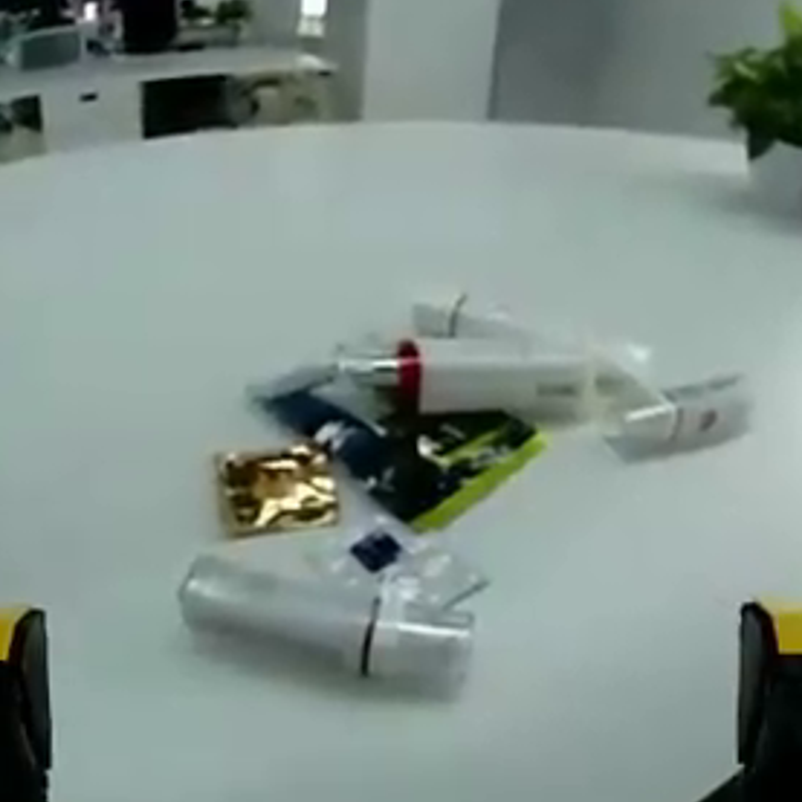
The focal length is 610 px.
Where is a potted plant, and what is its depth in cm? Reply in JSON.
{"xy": [800, 102], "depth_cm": 76.7}
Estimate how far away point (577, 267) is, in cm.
60.2
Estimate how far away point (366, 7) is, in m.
2.478
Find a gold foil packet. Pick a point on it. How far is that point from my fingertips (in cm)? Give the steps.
Where the fingertips would meet: pixel (363, 590), depth ~ 12.4 cm
Gold foil packet: pixel (273, 493), depth ~ 31.9 cm
Forward = object depth - fingertip depth = 31.9 - 12.4 = 19.5 cm
Right of the fingertips ~ -5.2 cm
Down from the fingertips ~ 2.4 cm
Total distance = sqrt(forward**2 + right**2 + down**2) = sqrt(19.5**2 + (-5.2)**2 + 2.4**2) = 20.3 cm
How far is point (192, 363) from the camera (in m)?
0.422
